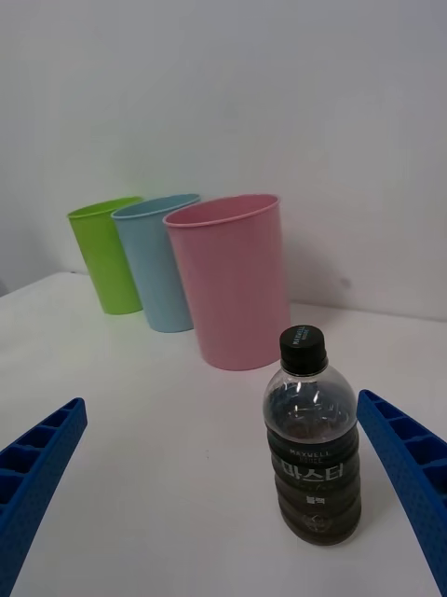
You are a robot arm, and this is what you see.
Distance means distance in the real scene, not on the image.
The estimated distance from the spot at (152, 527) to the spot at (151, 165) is 65.5 centimeters.
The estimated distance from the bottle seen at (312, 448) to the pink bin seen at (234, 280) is 26.1 centimeters.
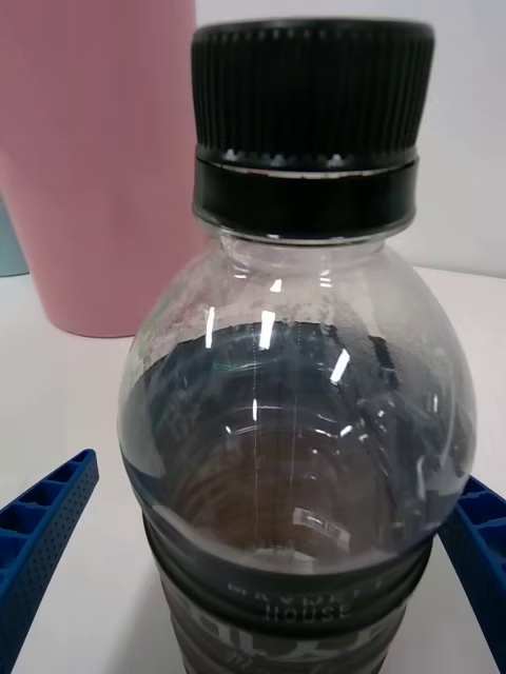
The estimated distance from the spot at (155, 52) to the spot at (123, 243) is 11.6 centimeters.
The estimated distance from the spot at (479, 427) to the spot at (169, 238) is 23.7 centimeters.
